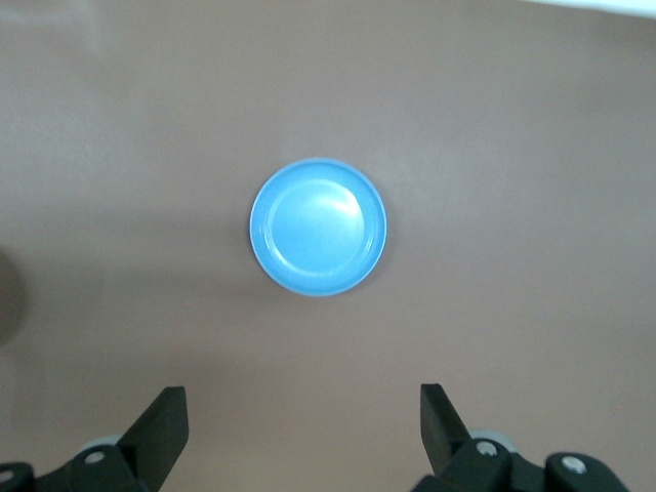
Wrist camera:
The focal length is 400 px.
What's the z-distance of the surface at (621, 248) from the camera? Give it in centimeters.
It's roughly 60.1 centimeters from the lens.
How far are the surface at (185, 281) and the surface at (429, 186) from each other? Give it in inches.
Close to 15.6 inches.
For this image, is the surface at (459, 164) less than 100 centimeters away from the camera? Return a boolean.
true
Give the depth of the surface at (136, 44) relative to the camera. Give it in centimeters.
Roughly 56.5 centimeters from the viewpoint.
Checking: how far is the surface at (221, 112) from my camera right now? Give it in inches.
I'd say 22.7 inches.
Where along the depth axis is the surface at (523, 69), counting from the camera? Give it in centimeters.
Roughly 57.3 centimeters from the viewpoint.
